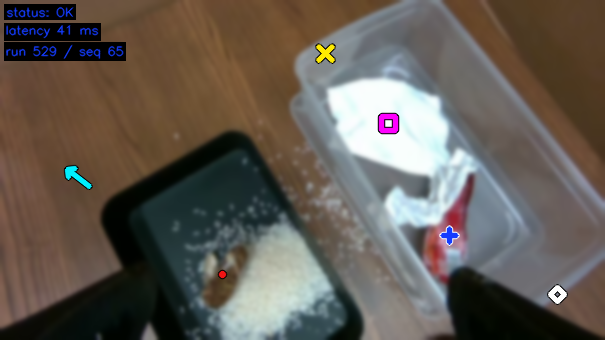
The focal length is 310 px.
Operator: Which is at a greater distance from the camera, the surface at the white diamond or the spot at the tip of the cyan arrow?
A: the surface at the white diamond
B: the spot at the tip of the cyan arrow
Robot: B
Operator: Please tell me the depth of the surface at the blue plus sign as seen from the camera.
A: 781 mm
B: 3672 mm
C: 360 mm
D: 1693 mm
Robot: C
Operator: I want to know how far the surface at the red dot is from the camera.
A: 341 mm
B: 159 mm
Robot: A
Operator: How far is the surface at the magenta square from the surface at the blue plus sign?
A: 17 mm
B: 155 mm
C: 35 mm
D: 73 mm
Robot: B
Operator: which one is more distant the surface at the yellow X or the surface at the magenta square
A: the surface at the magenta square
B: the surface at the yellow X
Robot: A
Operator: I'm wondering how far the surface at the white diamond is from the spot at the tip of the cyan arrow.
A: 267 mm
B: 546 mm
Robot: B
